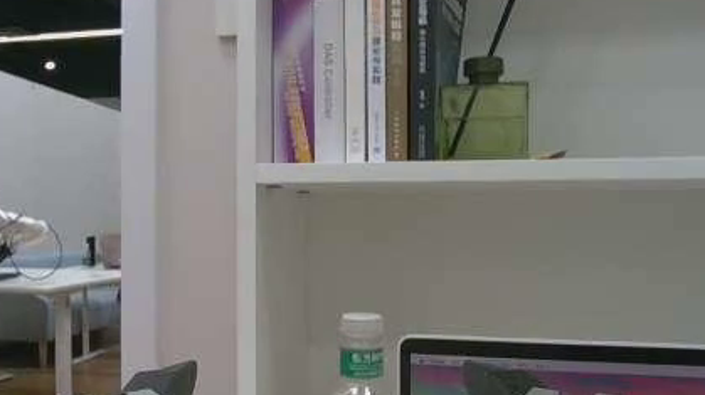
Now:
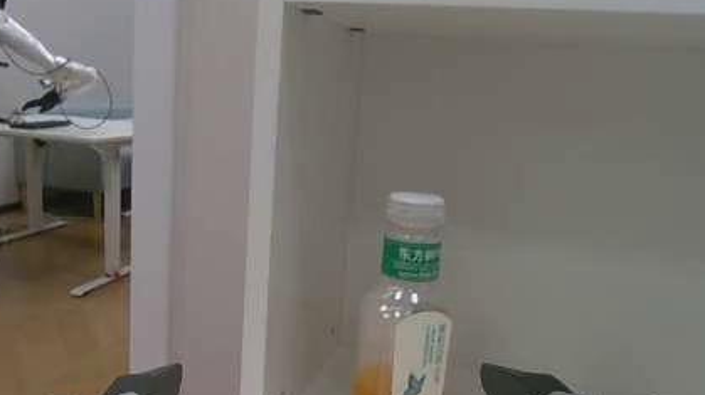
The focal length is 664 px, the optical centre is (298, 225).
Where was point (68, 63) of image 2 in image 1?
[19, 218]
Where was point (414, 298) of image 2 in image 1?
[367, 392]
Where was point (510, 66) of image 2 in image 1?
[422, 211]
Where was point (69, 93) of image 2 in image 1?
[20, 246]
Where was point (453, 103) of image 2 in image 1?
[382, 242]
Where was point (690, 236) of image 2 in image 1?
[572, 330]
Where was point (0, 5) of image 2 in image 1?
out of view
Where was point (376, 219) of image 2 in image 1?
[329, 337]
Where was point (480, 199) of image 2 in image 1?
[411, 315]
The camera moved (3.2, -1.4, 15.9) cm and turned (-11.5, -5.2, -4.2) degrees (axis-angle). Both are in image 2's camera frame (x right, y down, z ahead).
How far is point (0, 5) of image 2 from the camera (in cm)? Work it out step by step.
In image 1: out of view, so can't triangulate
Depth ≈ 284.8 cm
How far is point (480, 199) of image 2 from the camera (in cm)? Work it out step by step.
In image 1: (411, 315)
Lens distortion: small
With the camera's turn undone = (411, 315) rotated by (11.5, 5.2, 4.2) degrees = (471, 192)
Shift in x = 471 - 480 = -9 px, too small to triangulate
Depth ≈ 64.6 cm
